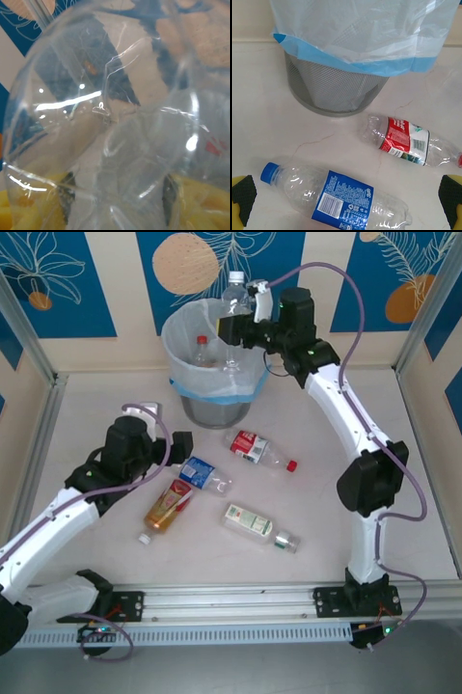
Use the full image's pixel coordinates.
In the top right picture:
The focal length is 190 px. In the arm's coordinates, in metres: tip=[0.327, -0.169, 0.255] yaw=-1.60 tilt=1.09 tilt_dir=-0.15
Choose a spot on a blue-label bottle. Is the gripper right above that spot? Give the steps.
Blue-label bottle: at (342, 196)
Where the gripper would land: (310, 228)
Offset right in the image ≈ 0.040 m
Offset up in the image ≈ 0.038 m
Image right, in the arm's axes = (cos(yaw), sin(yaw)) = (cos(-1.60), sin(-1.60)) = (-0.029, -1.000)
Image up, in the arm's axes = (-sin(yaw), cos(yaw)) = (1.000, -0.029)
Move = offset right × image right + offset up × image up = 0.040 × (-0.029, -1.000) + 0.038 × (1.000, -0.029) = (0.037, -0.041) m
Target = tip + move = (0.327, -0.169) + (0.037, -0.041) = (0.364, -0.210) m
Distance to move = √(0.037² + (-0.041)²) = 0.055 m
Lined up (within 0.02 m)? 0.055 ≥ 0.02, so no
